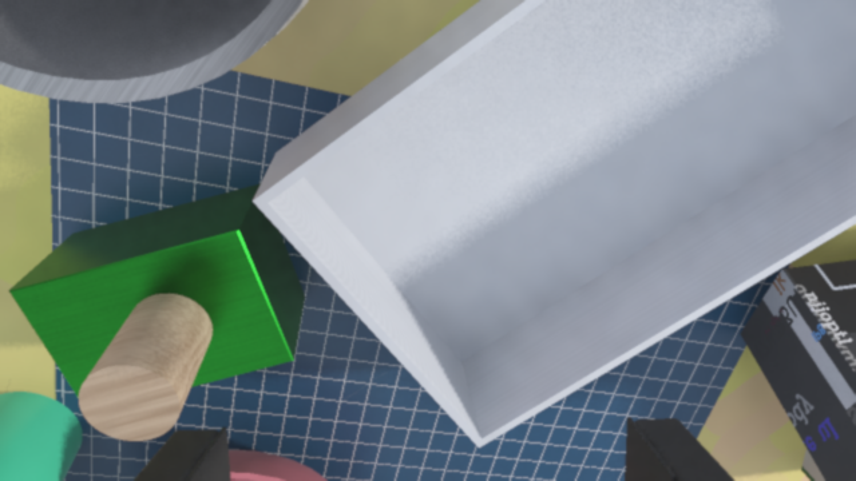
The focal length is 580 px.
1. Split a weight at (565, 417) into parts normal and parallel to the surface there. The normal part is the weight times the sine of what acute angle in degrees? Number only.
90
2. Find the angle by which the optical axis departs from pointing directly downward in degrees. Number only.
25
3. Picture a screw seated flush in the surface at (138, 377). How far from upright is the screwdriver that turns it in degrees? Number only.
0
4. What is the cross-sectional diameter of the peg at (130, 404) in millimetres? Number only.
25
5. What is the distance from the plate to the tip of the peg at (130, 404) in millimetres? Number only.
36
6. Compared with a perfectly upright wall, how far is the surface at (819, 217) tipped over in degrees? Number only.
0
